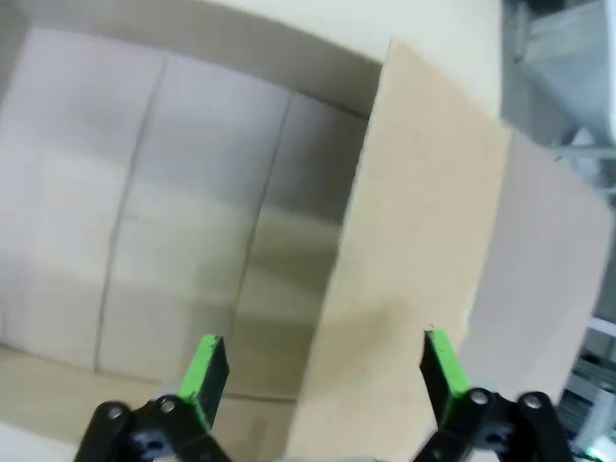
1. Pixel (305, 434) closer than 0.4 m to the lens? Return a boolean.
true
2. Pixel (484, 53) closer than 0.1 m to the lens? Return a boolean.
false
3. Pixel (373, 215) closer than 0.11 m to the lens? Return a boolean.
false
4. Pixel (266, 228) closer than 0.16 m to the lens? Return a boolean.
false
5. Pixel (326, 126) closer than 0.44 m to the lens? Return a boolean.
true
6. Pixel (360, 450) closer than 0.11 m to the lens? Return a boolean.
false
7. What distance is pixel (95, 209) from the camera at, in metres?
around 0.234 m
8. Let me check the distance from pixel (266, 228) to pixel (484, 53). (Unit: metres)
around 0.204 m
